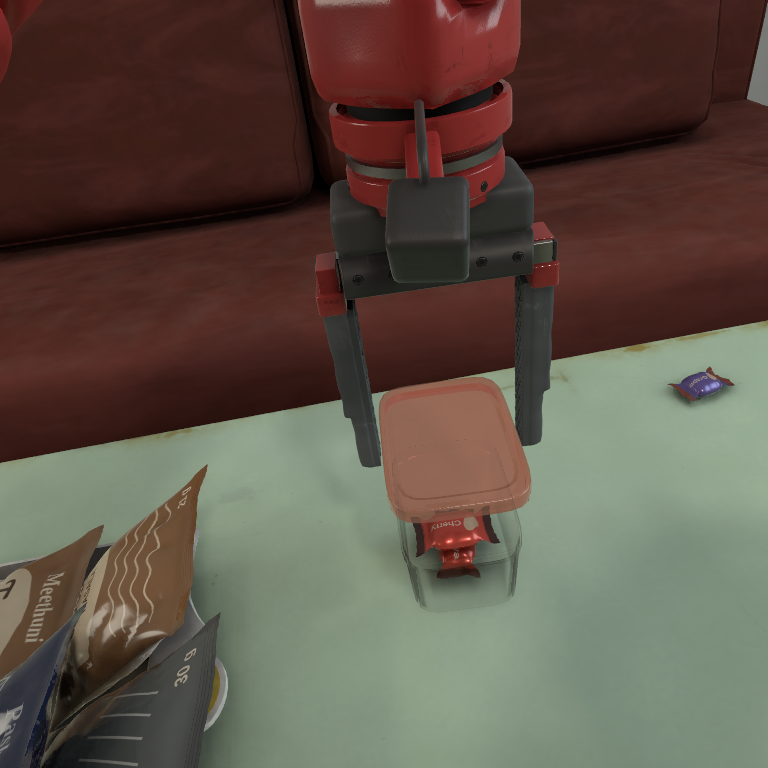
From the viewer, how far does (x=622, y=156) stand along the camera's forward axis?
0.979 metres

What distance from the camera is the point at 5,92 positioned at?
0.869m

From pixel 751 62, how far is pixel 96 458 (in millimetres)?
1259

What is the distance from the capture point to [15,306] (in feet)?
2.501

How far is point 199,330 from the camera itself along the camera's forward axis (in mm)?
662

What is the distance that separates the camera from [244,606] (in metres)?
0.394

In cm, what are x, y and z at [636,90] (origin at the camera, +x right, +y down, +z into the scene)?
(37.4, -43.5, 94.3)

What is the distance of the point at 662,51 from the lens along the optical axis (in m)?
0.930

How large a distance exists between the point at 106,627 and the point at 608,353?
436 millimetres

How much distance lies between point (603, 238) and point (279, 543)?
1.655 feet

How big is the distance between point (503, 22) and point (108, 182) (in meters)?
0.850

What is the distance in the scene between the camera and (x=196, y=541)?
399 mm

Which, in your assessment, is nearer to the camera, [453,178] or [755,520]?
[453,178]

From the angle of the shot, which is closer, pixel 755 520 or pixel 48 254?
pixel 755 520

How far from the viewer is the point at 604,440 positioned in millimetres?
470

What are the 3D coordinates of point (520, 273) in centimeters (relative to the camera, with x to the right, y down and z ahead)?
(5.8, -4.7, 27.0)

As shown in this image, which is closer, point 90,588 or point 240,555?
point 90,588

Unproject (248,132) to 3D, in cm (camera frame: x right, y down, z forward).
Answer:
(-19.4, -36.0, 91.0)

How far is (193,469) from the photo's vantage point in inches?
19.73

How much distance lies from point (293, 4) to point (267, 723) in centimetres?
88.3

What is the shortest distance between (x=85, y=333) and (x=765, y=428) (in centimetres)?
64.5

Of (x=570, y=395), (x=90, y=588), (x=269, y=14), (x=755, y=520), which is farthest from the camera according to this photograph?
(x=269, y=14)

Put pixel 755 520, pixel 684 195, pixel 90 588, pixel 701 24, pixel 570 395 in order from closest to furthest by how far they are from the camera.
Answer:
pixel 90 588, pixel 755 520, pixel 570 395, pixel 684 195, pixel 701 24
